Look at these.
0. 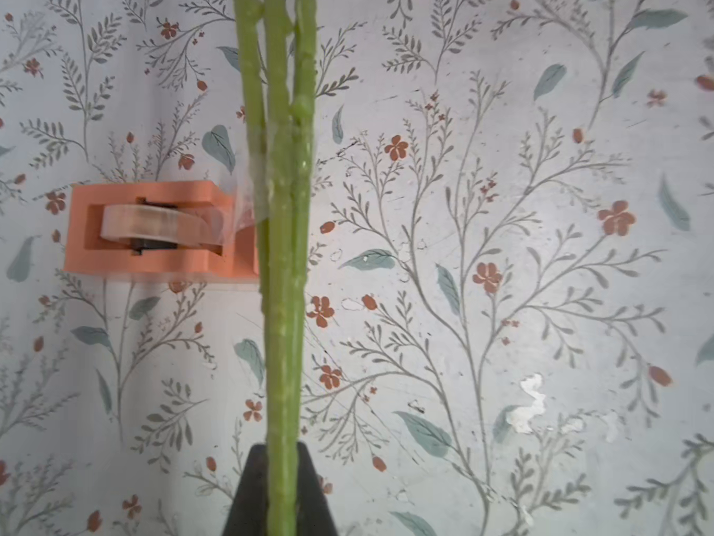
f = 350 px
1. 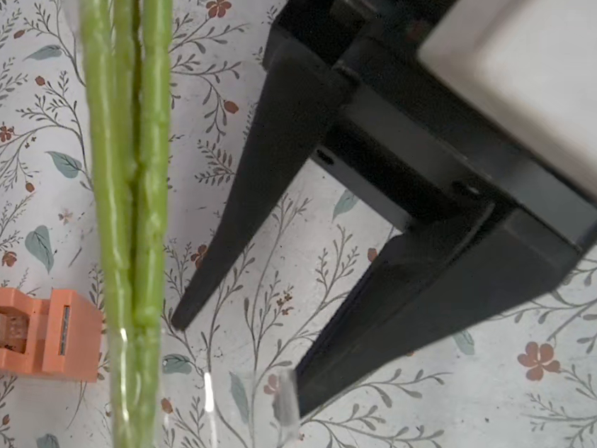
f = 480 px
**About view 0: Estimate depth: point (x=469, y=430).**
Point (x=469, y=430) sits about 20.7 cm away.

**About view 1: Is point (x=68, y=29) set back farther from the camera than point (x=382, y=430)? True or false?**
true

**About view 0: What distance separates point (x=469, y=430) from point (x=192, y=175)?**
They're about 21.8 cm apart.

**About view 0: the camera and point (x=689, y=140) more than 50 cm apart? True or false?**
false

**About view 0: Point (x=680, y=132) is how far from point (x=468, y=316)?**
Close to 14.9 cm.

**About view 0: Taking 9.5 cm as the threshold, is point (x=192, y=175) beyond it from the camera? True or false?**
true

